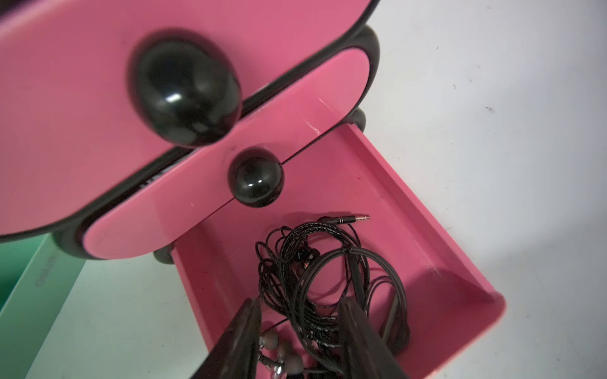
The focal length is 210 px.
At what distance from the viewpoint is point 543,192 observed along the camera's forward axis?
0.178 m

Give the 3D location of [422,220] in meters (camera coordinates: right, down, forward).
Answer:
(0.086, 0.022, 0.149)

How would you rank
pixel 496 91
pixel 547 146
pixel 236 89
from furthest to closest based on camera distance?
1. pixel 496 91
2. pixel 547 146
3. pixel 236 89

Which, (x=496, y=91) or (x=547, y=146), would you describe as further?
(x=496, y=91)

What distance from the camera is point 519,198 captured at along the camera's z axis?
17.9 cm

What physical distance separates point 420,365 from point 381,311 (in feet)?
0.126

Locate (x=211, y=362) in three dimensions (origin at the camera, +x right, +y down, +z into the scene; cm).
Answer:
(-2.5, 4.7, 6.1)

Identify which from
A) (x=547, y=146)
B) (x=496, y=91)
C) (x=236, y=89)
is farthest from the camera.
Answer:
(x=496, y=91)

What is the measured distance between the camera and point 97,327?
198 mm

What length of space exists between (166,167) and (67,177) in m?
0.031

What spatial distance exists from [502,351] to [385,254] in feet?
0.313

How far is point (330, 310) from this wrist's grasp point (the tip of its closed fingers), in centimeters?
8.1

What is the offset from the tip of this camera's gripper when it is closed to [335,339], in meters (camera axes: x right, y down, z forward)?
(0.025, 0.048, 0.052)

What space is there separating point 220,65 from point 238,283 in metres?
0.160

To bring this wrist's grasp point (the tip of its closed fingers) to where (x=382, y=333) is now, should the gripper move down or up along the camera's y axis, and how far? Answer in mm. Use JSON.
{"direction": "down", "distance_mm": 48}

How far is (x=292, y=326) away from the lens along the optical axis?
0.162 metres

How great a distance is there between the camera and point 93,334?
19.6 centimetres

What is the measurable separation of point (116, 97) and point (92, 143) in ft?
0.062

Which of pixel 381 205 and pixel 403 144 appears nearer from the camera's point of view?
pixel 381 205

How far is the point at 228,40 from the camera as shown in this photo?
7.0cm

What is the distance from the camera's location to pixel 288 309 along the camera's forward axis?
0.508 ft

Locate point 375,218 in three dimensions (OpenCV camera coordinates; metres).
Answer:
(0.063, 0.025, 0.179)

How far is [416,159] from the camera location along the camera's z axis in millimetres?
203

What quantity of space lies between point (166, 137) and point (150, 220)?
0.072 meters

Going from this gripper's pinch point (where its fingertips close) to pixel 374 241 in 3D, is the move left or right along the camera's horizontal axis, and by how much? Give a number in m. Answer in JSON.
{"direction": "right", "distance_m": 0.061}

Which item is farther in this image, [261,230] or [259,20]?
[261,230]

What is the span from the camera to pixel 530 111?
0.663ft
